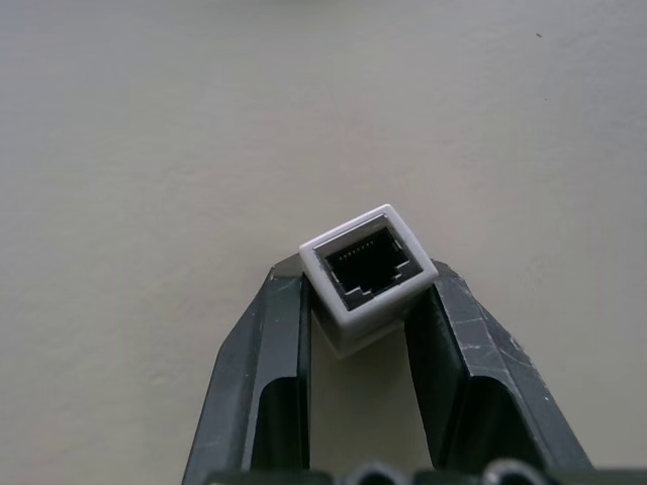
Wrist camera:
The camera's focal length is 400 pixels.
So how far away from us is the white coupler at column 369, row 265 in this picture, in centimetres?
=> 8.5 cm
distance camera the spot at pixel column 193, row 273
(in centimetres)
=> 10.8 cm
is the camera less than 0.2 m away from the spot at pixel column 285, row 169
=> yes
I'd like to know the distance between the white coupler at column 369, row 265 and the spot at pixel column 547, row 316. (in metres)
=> 0.058 m
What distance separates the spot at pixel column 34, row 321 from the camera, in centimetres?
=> 10.2 cm
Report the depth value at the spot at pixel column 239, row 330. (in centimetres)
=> 6.8 cm
